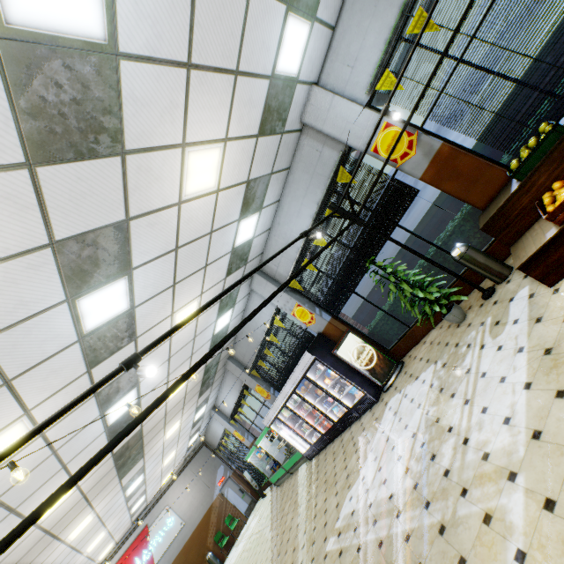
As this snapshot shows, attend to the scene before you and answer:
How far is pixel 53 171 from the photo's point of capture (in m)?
2.67

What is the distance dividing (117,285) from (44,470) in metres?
4.15

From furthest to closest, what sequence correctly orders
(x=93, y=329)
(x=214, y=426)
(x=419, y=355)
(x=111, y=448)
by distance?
(x=214, y=426) → (x=419, y=355) → (x=93, y=329) → (x=111, y=448)

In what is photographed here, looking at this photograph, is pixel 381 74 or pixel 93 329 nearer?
pixel 93 329

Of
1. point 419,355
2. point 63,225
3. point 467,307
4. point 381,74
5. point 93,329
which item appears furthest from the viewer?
point 419,355

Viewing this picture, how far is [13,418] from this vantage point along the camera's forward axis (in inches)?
155

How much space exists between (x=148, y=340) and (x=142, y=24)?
506 cm

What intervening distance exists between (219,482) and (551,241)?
2020cm

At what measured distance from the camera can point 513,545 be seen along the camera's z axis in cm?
220

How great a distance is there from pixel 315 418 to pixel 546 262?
326 inches

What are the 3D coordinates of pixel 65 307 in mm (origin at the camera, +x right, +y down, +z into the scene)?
(-2801, 325, 3650)

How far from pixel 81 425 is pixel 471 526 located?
6.38m

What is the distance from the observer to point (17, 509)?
5254 millimetres

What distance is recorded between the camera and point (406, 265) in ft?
49.7

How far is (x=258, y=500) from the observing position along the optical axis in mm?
17203

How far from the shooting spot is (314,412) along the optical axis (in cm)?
930

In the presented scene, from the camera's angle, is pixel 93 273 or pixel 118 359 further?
pixel 118 359

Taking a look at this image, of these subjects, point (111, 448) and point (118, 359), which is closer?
point (111, 448)

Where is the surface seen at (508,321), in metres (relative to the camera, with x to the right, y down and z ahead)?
(3.34, 0.58, 4.16)

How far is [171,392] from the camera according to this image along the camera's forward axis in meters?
2.31

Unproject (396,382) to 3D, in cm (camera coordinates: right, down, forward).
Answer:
(287, 254, 709)

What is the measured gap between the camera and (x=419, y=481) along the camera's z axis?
3795 mm

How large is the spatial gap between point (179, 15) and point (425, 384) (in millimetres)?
6576
